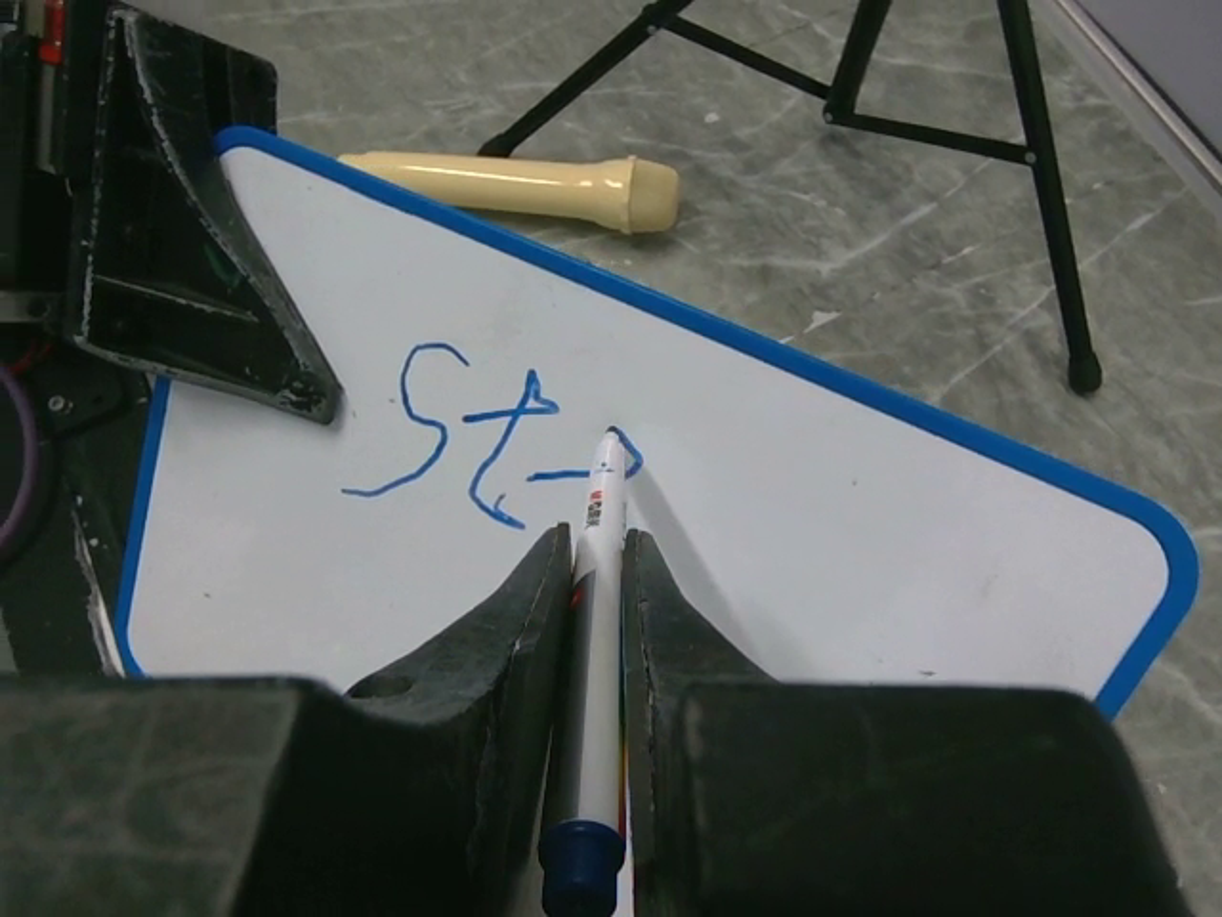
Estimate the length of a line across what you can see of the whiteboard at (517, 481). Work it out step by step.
Physical span ≈ 30.9 cm
Opposite edges: (156, 392), (1162, 642)
Span in pixels = √((1162 - 156)² + (642 - 392)²) = 1037 px
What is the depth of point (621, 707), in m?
0.104
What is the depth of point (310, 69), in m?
0.568
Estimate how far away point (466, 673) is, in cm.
8.0
